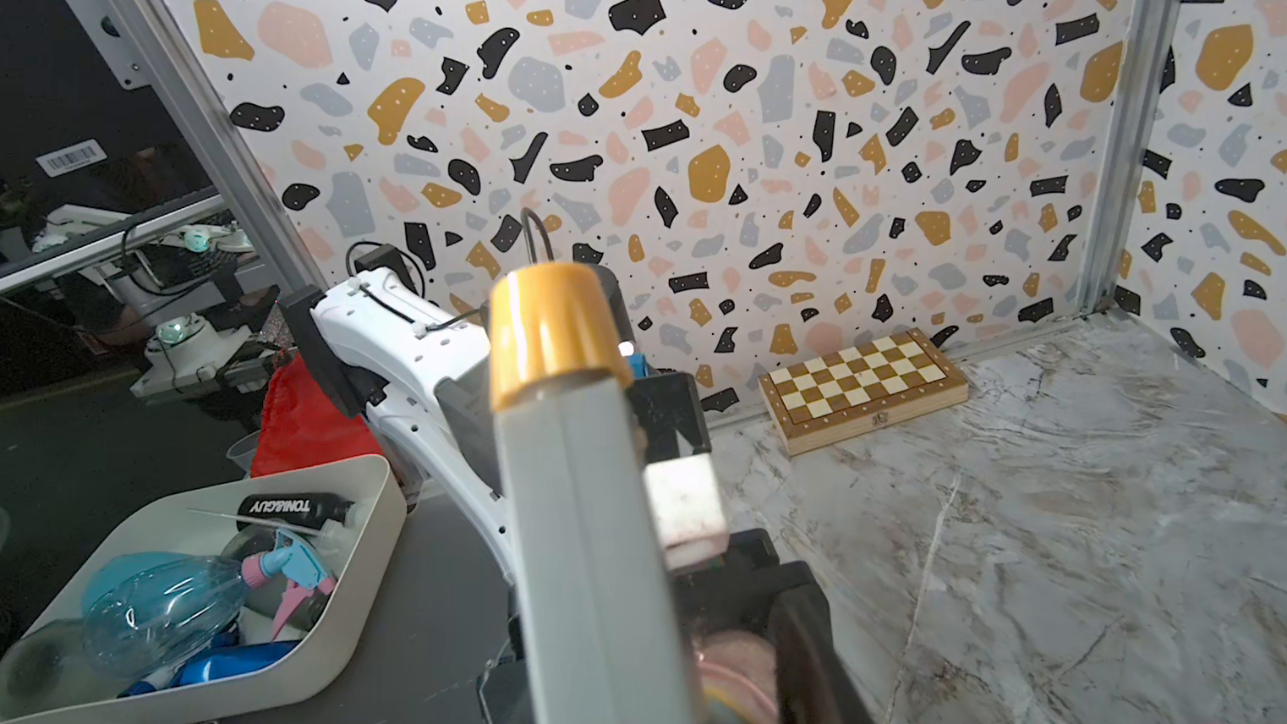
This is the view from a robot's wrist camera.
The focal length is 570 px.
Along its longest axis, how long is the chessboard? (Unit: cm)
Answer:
Approximately 24.1 cm.
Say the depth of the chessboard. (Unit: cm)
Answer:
It's roughly 73.9 cm from the lens.
